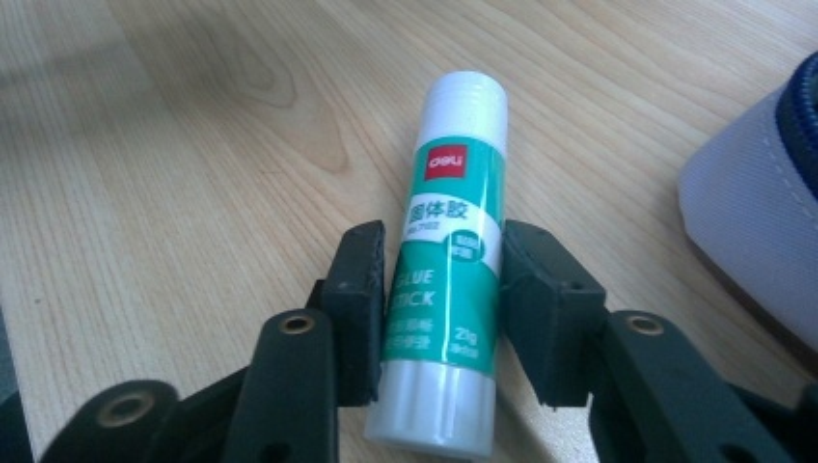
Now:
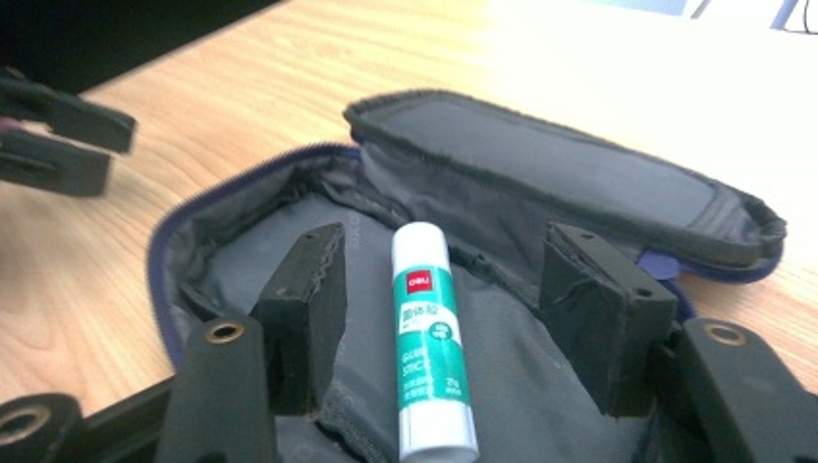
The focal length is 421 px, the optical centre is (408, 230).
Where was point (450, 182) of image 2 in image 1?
out of view
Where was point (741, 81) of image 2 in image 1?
out of view
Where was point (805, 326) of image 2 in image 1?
out of view
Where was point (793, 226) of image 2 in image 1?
out of view
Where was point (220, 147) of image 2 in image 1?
out of view
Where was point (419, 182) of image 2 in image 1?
out of view
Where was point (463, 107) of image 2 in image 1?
out of view
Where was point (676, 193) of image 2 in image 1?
out of view
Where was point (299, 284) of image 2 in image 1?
on the gripper
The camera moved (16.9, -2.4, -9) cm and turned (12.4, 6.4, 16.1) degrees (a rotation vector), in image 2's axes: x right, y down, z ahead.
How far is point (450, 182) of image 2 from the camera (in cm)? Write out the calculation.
Match in image 1: out of view, so can't triangulate
Depth ~ 21.1 cm
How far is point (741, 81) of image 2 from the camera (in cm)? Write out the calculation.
Match in image 1: out of view, so can't triangulate
Depth ~ 29.9 cm
